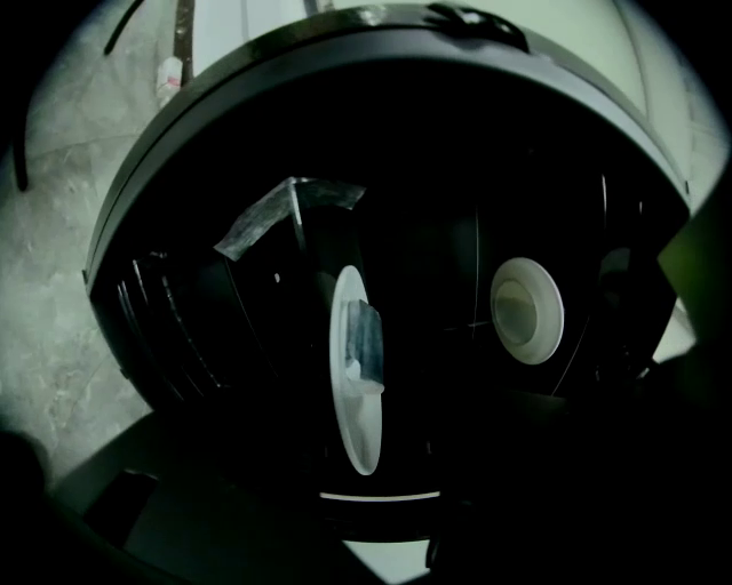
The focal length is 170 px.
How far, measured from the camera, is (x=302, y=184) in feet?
0.24

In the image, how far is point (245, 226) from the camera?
0.08m

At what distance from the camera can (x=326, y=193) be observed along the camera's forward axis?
92 mm

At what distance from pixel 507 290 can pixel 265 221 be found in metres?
0.28

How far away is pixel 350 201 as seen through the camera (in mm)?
110

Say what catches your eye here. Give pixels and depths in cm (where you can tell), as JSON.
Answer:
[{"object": "white plate", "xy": [356, 400]}, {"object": "round white dish", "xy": [526, 309], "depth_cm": 17.2}]

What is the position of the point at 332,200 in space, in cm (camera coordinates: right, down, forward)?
(-2.3, -5.7, 9.9)

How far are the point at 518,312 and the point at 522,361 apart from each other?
0.230 ft

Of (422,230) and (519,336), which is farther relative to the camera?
(422,230)

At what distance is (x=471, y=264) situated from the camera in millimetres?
286

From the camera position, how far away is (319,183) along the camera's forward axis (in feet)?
0.27

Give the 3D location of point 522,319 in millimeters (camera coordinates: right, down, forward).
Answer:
(200, 35, 181)

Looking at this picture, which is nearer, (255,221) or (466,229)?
(255,221)

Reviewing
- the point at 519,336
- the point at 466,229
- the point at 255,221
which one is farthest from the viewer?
the point at 466,229

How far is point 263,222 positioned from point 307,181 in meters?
0.03

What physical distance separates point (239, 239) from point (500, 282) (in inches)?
11.97

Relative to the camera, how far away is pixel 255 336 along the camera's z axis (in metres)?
0.27

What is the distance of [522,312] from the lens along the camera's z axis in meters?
0.18
